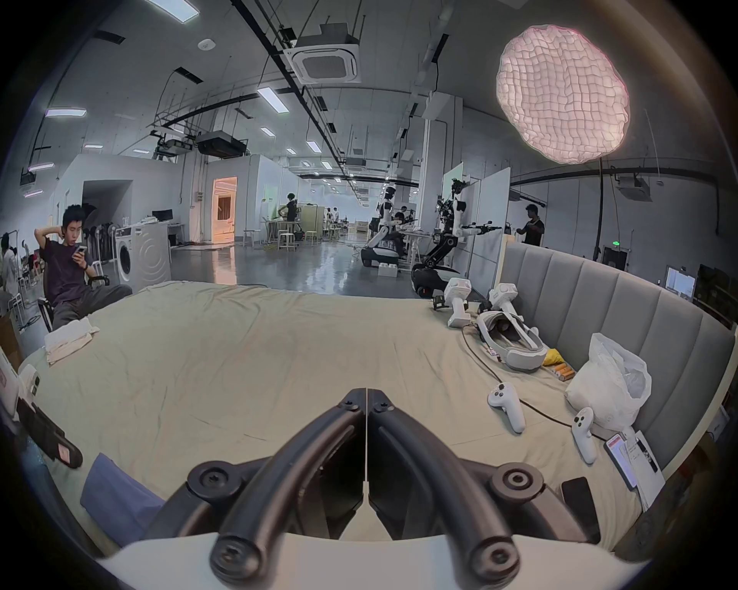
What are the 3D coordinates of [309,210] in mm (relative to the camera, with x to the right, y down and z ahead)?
(-1870, -2645, 6337)

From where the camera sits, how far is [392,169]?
6.650m

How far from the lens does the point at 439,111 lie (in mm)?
3253

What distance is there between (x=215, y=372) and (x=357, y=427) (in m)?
0.498

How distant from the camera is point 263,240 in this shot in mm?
6117

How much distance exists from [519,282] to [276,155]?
27.118ft

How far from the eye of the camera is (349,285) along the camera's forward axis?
2929mm

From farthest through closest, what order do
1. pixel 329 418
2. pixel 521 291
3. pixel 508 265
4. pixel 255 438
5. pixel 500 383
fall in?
pixel 508 265 → pixel 521 291 → pixel 500 383 → pixel 255 438 → pixel 329 418

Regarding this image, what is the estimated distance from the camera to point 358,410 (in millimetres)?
86

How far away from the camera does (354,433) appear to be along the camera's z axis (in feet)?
0.256

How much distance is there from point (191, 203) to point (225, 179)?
4.490ft

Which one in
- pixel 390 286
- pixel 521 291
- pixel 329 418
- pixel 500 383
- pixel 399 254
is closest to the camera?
pixel 329 418

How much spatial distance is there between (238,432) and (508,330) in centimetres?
87.2

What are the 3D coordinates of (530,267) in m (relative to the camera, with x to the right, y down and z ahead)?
(0.694, -0.120, 0.770)

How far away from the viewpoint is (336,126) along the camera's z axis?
19.612ft

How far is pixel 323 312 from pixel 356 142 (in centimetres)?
780.3

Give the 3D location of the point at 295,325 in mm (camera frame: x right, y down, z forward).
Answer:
(-243, 99, 690)

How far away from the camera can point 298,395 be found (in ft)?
1.320

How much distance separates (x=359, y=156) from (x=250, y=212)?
4139 millimetres

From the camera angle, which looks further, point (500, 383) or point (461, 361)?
point (461, 361)

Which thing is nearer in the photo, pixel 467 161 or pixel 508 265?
pixel 508 265

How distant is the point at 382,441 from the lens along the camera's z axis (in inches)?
2.89

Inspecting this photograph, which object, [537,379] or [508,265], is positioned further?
[508,265]
